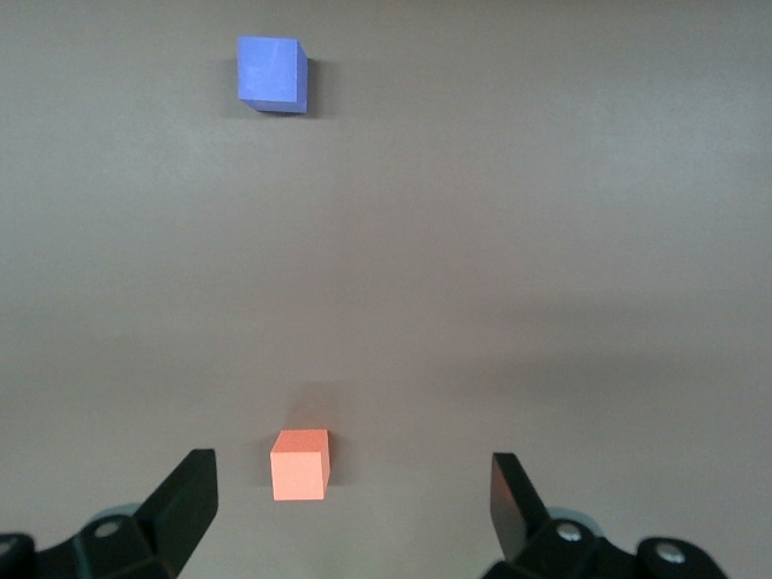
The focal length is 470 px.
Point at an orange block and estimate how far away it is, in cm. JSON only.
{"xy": [299, 463], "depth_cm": 55.1}
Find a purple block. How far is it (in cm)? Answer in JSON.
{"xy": [272, 72], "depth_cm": 46.3}
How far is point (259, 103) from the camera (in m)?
0.48
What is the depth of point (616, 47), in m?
0.52
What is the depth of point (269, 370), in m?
0.59
